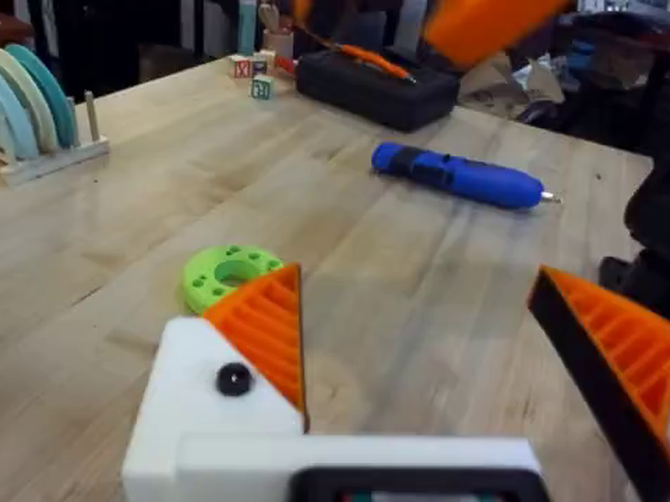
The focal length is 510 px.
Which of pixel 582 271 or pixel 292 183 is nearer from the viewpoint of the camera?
pixel 582 271

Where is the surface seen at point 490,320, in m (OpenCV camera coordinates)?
(0.135, 0.060, 0.454)

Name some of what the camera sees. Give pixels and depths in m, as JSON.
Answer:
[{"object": "plate rack", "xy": [17, 96], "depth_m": 0.488}]

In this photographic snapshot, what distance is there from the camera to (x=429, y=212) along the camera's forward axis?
600 mm

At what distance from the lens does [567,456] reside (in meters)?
0.349

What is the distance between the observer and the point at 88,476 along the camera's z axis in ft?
0.918

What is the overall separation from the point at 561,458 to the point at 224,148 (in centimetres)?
50.9

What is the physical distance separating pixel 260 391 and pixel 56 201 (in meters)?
0.468

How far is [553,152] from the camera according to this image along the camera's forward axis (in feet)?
2.698

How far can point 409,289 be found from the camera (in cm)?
47.2

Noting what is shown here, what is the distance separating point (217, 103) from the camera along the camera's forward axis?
78.2cm

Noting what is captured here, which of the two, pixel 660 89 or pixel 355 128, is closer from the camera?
pixel 355 128

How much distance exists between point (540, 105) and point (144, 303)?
147.1 cm

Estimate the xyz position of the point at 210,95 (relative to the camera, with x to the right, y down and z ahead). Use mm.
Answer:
(-201, -249, 805)

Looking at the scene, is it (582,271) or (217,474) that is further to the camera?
(582,271)

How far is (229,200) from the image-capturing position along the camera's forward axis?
552 mm

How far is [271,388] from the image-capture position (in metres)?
0.125

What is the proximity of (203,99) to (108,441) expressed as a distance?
0.609 meters
